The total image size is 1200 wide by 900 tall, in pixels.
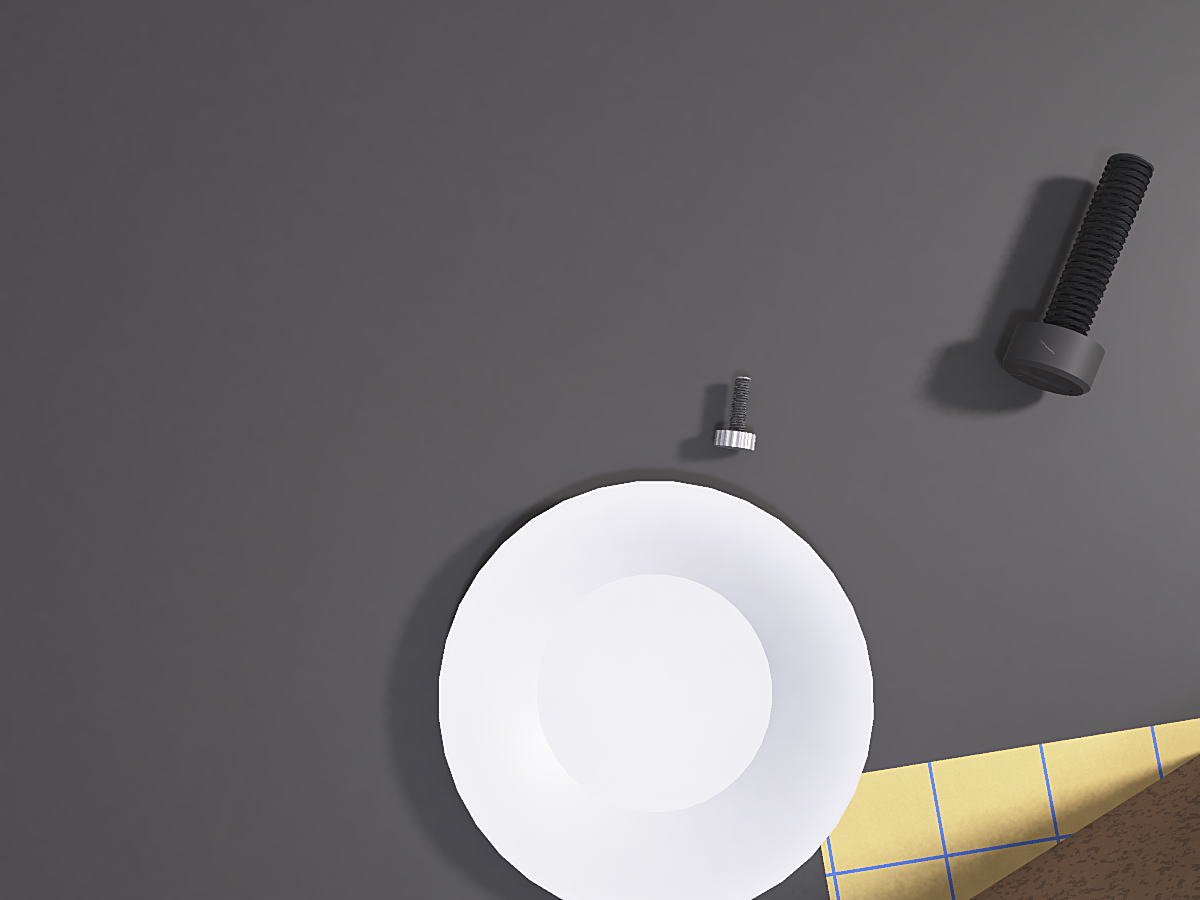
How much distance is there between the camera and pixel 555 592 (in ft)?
1.249

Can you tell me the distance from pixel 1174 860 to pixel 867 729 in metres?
0.098

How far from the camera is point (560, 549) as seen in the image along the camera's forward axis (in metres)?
0.377

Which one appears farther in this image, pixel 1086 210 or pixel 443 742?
pixel 1086 210

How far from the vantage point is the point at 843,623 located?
0.371 meters

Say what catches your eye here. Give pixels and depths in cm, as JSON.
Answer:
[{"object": "plate", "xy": [656, 697], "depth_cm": 38.2}]

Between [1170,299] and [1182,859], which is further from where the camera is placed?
[1170,299]

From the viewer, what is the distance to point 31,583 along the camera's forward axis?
0.392m

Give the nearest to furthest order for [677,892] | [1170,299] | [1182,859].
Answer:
[1182,859] < [677,892] < [1170,299]

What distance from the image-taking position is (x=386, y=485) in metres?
0.392

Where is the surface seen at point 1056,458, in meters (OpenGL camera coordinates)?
(0.165, -0.003, -0.390)

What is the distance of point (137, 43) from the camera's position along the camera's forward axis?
1.323 feet

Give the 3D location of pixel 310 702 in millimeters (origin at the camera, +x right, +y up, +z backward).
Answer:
(-104, -91, -388)

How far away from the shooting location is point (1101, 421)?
1.281 ft

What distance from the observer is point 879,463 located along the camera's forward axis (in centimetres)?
39.1

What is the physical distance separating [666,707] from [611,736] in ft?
0.072

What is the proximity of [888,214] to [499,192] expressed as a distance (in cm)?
14.4

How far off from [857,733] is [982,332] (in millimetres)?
151
